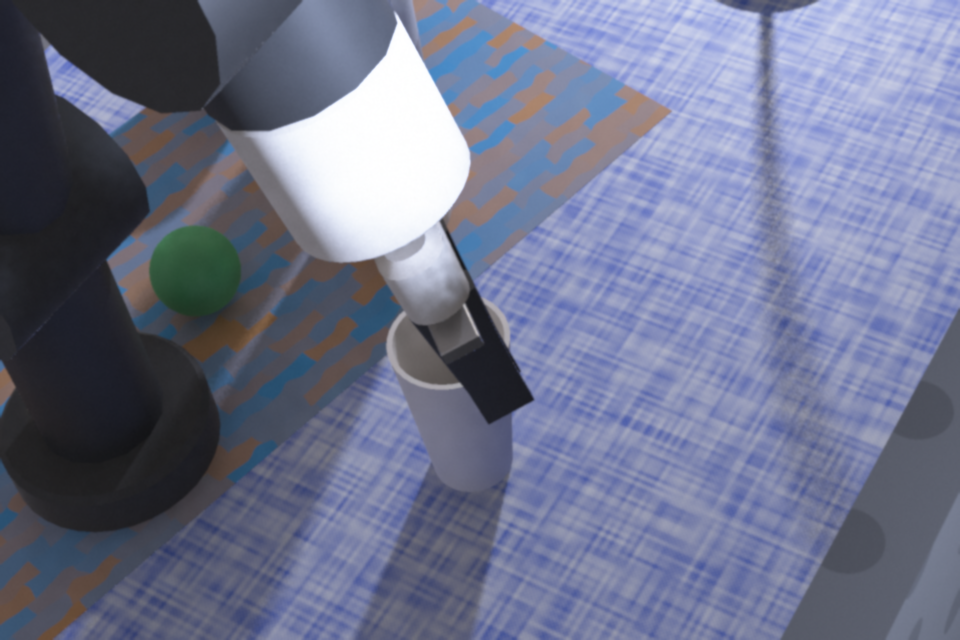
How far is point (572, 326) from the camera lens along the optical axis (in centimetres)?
105.9

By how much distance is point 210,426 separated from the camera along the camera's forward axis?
1.014m

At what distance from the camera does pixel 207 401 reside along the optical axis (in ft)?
3.326

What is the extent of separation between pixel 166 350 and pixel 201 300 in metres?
0.044

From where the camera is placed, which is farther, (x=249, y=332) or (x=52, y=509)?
(x=249, y=332)

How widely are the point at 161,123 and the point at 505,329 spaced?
40.4 centimetres

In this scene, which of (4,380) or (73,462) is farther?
(4,380)

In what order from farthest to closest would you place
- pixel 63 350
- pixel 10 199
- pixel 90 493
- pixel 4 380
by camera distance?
pixel 4 380, pixel 90 493, pixel 63 350, pixel 10 199

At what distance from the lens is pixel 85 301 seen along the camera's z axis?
0.904m

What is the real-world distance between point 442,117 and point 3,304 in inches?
12.52

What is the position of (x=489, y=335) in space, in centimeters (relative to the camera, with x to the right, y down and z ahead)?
(0.4, 0.6, 67.3)

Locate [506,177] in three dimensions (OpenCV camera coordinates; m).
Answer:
(0.017, -0.094, 1.144)

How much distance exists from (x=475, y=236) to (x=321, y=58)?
0.557 meters

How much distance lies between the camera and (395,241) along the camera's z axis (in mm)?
613

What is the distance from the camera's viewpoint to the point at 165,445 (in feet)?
3.258

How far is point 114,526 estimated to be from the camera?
3.264 ft

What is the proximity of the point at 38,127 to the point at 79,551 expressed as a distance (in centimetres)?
29.7

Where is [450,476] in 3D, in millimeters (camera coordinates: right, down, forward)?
(-17, 88, 981)

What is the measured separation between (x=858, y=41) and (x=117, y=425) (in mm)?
565

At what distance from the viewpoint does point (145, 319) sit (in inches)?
43.41

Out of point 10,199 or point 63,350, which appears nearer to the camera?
point 10,199

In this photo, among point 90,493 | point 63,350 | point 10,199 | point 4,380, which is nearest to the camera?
point 10,199

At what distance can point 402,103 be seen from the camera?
23.19 inches
